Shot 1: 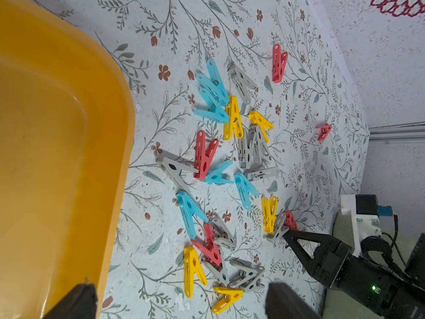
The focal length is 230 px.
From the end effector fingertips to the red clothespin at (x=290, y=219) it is 40 cm.
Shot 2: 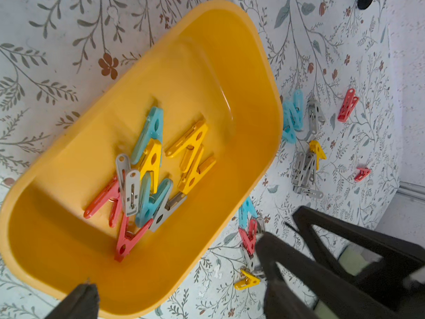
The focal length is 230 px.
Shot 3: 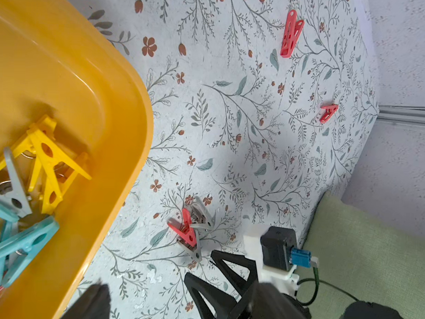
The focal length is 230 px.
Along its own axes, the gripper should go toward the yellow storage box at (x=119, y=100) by 5 cm to the left and 5 cm up.
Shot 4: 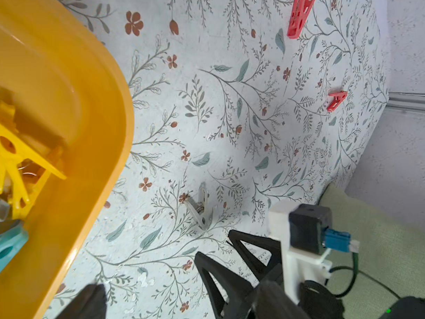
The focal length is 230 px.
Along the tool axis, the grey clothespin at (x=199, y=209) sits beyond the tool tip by 19 cm.
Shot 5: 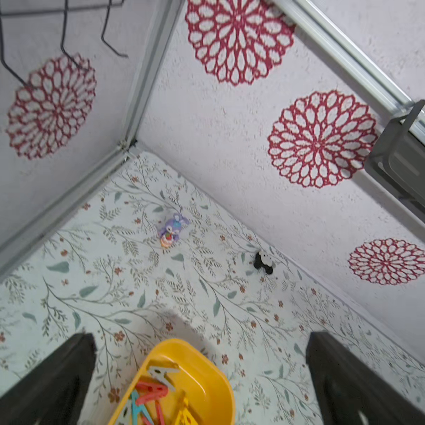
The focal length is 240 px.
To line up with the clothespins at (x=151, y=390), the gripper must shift left.
